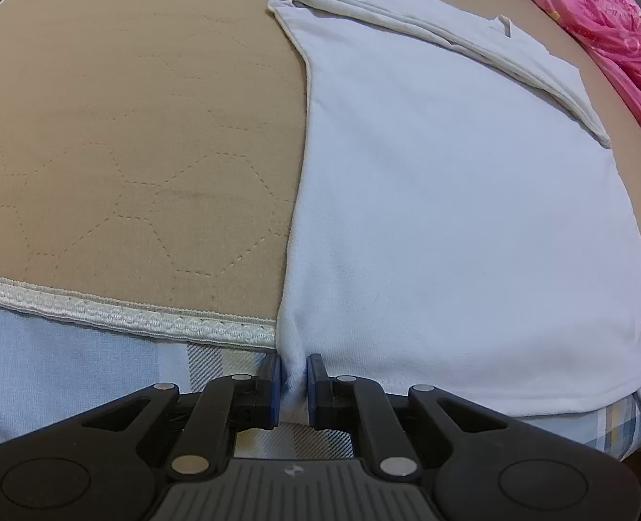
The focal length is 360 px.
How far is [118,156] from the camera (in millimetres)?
178

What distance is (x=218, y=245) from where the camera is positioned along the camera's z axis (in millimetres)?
173

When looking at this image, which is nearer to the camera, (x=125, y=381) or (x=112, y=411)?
(x=112, y=411)

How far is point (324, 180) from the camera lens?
0.199 meters

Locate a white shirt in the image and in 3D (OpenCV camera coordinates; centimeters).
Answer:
(450, 225), at (8.3, -2.3, 21.6)

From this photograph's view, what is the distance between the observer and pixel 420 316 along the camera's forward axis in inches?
6.88

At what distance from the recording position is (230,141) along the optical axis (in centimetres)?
20.1

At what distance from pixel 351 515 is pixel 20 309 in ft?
0.584

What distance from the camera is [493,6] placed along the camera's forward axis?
526 mm

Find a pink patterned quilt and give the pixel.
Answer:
(617,48)

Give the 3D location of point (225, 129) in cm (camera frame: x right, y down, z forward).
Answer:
(-5.8, -8.1, 20.3)

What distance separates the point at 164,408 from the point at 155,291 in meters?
0.088

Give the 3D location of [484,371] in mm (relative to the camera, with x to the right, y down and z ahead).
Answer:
(91, 59, 173)

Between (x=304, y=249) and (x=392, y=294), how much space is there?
50mm

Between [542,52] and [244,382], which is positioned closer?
[244,382]

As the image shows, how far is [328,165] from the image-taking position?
0.205 metres

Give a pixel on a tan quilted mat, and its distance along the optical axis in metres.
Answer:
(117, 148), 0.180 metres

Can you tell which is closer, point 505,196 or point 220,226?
point 220,226

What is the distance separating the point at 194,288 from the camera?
0.529 ft
